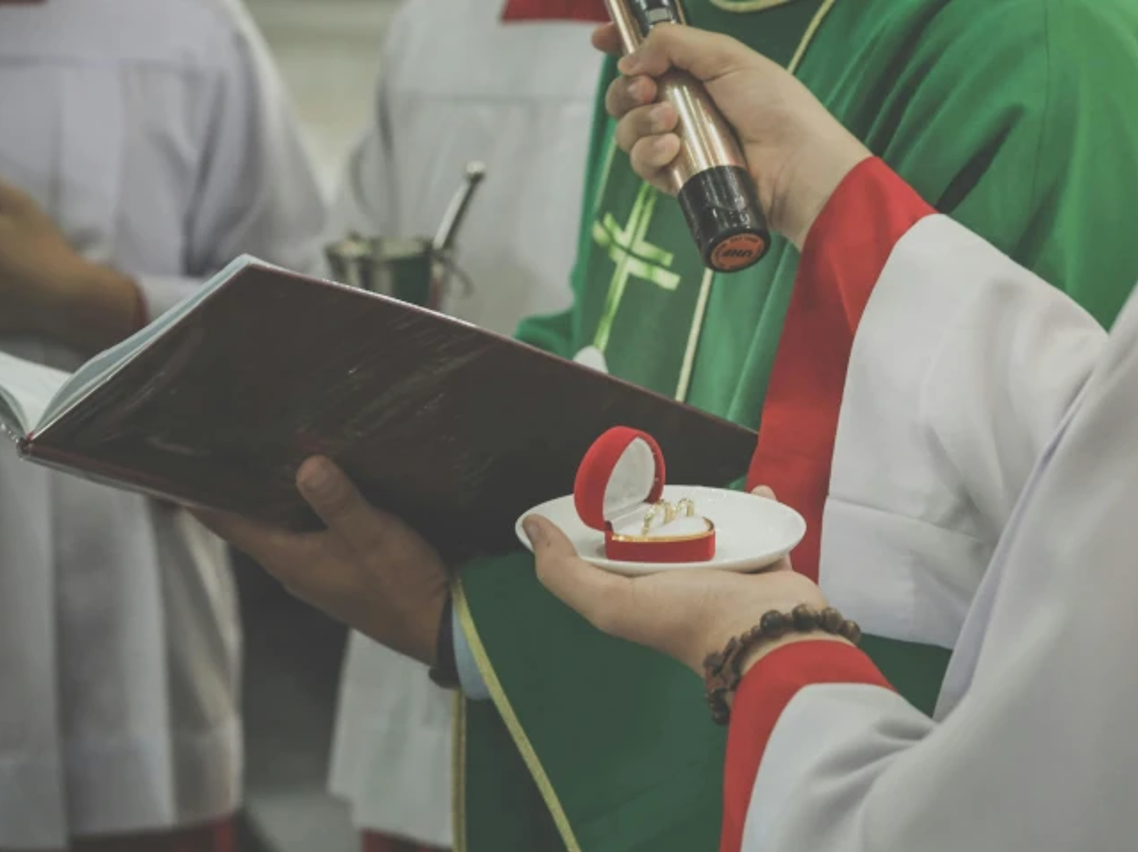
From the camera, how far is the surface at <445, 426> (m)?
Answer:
1.147m
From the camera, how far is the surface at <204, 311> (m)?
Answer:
1.048m
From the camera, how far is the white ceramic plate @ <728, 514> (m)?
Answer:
1.105m
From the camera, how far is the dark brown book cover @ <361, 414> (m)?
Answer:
1.141m
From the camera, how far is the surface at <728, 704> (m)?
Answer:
1.032m
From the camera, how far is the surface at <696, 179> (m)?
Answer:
1.130m
